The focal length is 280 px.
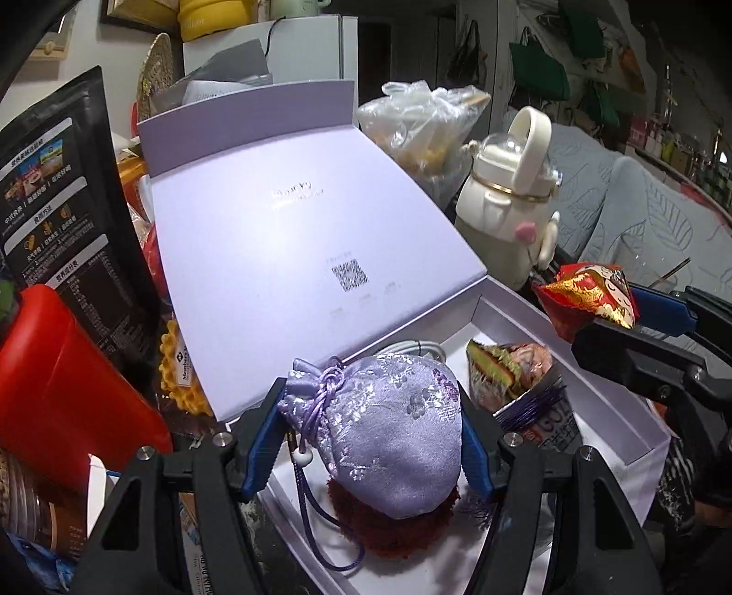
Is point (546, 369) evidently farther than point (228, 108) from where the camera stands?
No

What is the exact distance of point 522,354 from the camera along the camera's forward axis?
0.541ft

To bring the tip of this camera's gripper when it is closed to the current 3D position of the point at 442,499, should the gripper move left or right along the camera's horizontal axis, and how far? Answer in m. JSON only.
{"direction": "right", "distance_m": 0.027}

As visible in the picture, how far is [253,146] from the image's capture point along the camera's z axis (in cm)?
21.5

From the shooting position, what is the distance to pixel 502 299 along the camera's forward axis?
0.213m

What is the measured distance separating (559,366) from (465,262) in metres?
0.116

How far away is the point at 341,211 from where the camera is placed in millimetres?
204

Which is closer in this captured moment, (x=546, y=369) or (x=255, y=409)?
(x=255, y=409)

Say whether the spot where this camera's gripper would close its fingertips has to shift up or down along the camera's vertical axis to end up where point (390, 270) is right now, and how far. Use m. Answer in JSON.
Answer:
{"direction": "up", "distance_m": 0.062}

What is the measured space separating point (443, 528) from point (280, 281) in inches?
6.64

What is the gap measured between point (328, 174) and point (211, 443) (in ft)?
0.712

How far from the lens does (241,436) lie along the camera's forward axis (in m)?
0.077

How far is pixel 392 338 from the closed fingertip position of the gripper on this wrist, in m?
0.053

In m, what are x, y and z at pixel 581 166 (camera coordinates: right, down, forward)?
(0.543, -0.358, 0.478)

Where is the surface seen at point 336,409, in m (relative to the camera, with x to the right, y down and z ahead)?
(-0.009, 0.032, 0.086)

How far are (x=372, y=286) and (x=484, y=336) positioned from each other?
12.5 centimetres

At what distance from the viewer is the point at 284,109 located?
0.213 metres

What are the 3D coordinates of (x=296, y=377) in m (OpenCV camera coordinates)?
(-0.025, 0.025, 0.101)

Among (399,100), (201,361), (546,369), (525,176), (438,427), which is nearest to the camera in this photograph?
(438,427)

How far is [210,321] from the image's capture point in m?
0.147

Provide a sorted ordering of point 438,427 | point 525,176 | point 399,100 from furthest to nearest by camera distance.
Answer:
point 399,100
point 525,176
point 438,427

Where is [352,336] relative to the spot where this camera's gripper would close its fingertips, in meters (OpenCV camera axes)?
(-0.007, -0.019, 0.036)

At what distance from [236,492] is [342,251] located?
159 millimetres

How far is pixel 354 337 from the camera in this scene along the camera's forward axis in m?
0.166

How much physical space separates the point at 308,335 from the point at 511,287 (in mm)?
214

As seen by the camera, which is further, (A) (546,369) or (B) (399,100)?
(B) (399,100)

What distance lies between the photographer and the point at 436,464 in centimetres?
7.8
